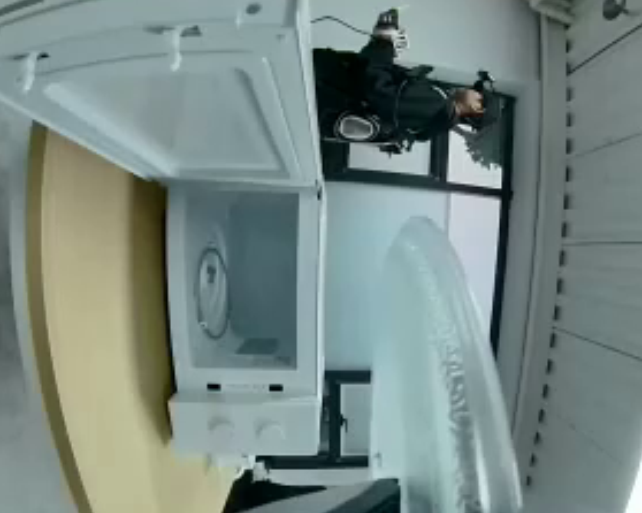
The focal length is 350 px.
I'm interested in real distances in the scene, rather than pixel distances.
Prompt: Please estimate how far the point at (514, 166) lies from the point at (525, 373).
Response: 1.82 m.

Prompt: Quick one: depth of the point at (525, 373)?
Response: 2.37 m.

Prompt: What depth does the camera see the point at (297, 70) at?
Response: 0.22 m.

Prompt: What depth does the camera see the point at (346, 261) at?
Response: 2.76 m.

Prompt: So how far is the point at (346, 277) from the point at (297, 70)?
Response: 2.56 m.

